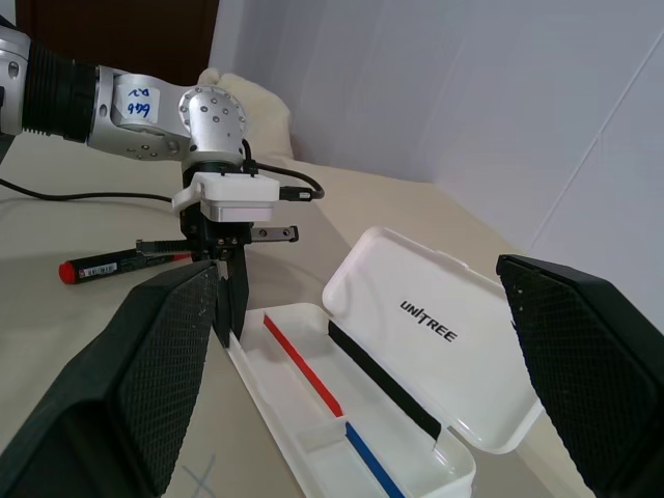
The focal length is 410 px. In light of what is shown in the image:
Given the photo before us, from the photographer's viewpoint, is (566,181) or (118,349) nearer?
(118,349)

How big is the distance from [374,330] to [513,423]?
125 millimetres

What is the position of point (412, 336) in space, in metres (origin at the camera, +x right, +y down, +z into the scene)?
(0.069, 0.071, 0.327)

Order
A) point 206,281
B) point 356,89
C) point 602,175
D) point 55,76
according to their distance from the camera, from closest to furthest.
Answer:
point 206,281, point 55,76, point 602,175, point 356,89

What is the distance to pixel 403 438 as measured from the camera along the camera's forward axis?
11.76 inches

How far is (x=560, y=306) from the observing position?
77mm

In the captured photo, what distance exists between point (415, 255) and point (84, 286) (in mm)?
282

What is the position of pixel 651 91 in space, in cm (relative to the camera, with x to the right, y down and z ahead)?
(48.2, -23.2, 60.0)

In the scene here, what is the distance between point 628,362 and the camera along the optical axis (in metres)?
0.061

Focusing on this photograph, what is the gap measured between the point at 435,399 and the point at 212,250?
0.199 meters

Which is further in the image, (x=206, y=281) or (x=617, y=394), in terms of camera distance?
(x=206, y=281)

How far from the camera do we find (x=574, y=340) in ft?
0.238

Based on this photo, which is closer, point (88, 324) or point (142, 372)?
point (142, 372)

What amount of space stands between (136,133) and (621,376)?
30.7 centimetres

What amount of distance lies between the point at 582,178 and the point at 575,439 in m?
0.732

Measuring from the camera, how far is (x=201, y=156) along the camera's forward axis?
304 mm

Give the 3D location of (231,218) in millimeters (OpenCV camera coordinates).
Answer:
(-63, -20, 274)

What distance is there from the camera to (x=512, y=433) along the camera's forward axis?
263mm

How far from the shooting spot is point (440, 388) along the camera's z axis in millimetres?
301

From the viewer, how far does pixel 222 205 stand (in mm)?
269

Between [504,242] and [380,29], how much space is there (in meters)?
0.590

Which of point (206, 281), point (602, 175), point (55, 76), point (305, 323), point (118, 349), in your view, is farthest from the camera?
point (602, 175)

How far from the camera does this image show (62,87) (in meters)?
0.265
